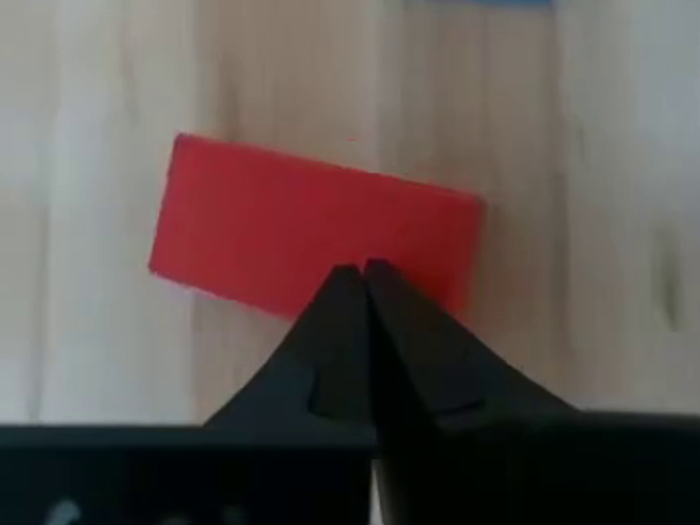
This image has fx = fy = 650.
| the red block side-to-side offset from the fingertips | Left: 7 millimeters |
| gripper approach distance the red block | 7 millimeters |
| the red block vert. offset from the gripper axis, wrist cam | Up: 9 millimeters |
